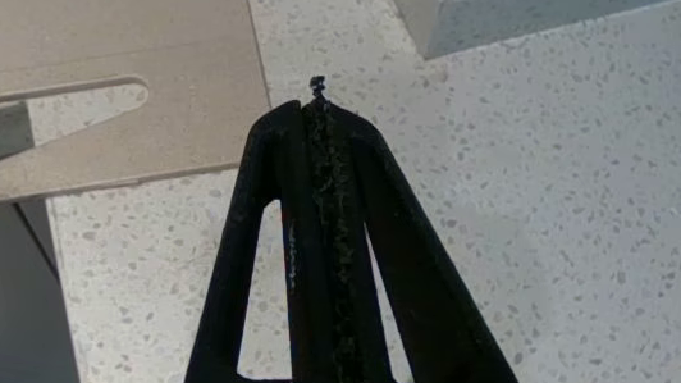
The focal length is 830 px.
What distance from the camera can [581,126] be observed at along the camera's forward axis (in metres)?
0.36

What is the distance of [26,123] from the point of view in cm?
34.6

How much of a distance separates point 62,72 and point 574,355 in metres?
0.24

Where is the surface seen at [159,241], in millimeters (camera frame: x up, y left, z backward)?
(-19, 72, -315)

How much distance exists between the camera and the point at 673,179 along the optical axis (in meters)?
0.35

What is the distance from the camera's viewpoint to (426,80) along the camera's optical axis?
0.36 metres

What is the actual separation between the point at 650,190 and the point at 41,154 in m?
0.24

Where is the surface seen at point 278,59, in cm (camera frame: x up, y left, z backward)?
(5.8, 2.9, -36.3)

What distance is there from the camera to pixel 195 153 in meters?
0.33

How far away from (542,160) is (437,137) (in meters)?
0.04

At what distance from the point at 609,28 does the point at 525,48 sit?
42 mm

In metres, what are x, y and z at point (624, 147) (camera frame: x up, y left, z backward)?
(0.018, -0.113, -0.352)

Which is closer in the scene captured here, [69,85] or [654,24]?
[69,85]

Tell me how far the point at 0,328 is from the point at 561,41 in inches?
14.41

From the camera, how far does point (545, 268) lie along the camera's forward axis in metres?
0.32

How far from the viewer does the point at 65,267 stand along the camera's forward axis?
30.7 cm

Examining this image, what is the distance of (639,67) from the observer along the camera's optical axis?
0.38 metres

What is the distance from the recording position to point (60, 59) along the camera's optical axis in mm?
354

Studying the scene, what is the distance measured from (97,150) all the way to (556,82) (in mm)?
198
